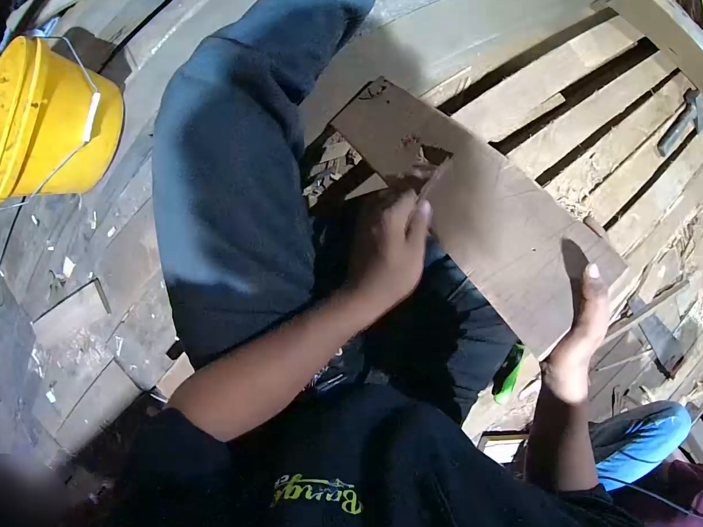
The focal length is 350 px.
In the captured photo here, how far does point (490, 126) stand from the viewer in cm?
52.7

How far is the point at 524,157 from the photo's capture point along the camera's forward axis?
1.740ft

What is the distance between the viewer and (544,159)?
53.6 centimetres

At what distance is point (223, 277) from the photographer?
310 millimetres

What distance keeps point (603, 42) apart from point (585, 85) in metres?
0.115

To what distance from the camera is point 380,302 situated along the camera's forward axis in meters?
0.336

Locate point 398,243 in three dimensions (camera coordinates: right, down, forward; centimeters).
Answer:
(4.5, -1.9, 33.7)

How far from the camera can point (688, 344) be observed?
2.561 feet

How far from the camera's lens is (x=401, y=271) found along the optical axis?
0.335 m

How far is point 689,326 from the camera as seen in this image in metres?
0.766

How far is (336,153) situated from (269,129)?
350 millimetres

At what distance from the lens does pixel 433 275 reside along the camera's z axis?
1.466 feet

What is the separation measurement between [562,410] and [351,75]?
58.2cm

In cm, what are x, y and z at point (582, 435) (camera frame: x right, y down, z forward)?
(23.1, 18.0, 27.1)

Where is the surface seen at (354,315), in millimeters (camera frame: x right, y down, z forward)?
(2, 50, 338)
